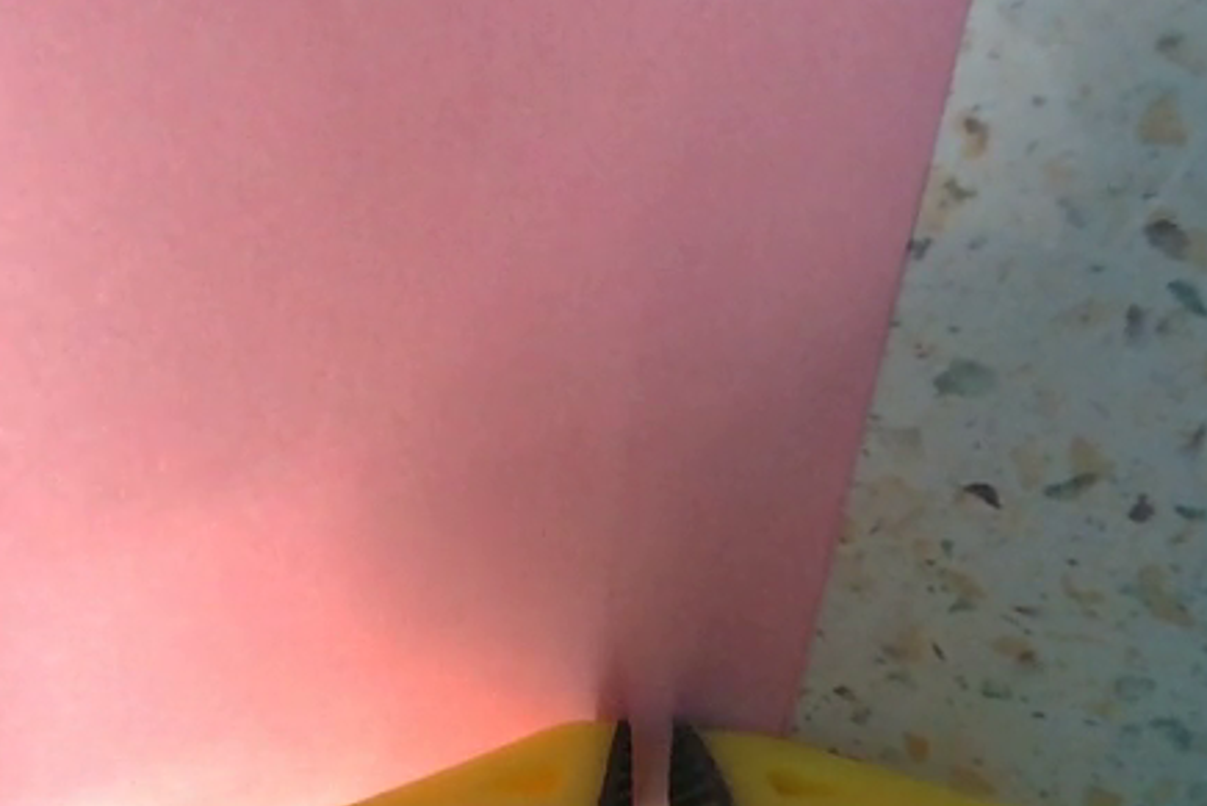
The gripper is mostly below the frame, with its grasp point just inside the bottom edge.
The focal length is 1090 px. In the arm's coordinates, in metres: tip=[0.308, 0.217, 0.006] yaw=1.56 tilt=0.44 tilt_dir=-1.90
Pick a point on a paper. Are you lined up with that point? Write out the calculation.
Paper: pixel (314, 195)
Where the gripper would land: (665, 773)
Offset right in the image ≈ -0.027 m
Offset up in the image ≈ 0.050 m
Image right, in the arm's axes = (cos(yaw), sin(yaw)) = (cos(1.56), sin(1.56)) = (0.011, 1.000)
Image up, in the arm's axes = (-sin(yaw), cos(yaw)) = (-1.000, 0.011)
Move = offset right × image right + offset up × image up = -0.027 × (0.011, 1.000) + 0.050 × (-1.000, 0.011) = (-0.050, -0.026) m
New position = tip + move = (0.308, 0.217) + (-0.050, -0.026) = (0.258, 0.191) m
Length of the move = √((-0.050)² + (-0.026)²) = 0.056 m
Lined up (within 0.02 m)? 0.056 ≥ 0.02, so no
